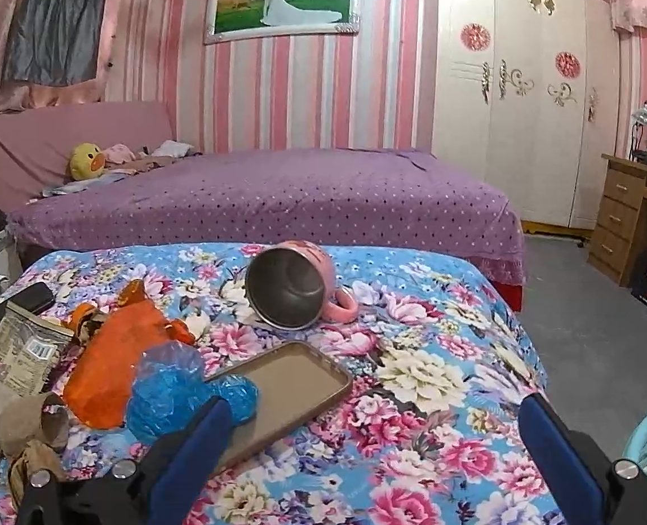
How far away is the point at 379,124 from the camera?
107.19 inches

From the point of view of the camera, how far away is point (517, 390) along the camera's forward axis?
8.48 inches

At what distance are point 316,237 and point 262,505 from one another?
886mm

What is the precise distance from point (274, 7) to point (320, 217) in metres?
2.525

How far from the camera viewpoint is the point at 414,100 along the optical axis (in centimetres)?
261.4

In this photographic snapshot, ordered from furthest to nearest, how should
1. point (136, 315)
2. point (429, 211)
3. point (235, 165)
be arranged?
point (235, 165)
point (429, 211)
point (136, 315)

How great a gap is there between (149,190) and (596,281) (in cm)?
227.1

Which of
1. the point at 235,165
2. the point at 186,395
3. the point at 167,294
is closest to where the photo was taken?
the point at 186,395

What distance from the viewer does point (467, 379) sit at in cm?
22.8

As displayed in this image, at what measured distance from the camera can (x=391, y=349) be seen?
0.268 m

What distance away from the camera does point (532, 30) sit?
5.728 feet

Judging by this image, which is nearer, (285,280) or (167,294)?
(285,280)

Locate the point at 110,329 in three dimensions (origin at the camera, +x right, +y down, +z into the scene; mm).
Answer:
(-166, 46, 228)

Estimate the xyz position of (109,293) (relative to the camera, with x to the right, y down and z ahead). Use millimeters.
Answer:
(-275, 32, 381)

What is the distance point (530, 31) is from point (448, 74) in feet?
2.534

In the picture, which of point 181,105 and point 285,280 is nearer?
point 285,280

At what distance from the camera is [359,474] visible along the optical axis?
0.172 m

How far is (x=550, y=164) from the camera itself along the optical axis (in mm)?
2097

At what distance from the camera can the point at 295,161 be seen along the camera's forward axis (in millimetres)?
1693

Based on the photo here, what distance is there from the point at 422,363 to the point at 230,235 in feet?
2.874

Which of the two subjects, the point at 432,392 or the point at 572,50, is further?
the point at 572,50

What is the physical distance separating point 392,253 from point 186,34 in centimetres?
323.5

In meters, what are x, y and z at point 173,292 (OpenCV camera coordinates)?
(-0.174, 0.031, 0.375)
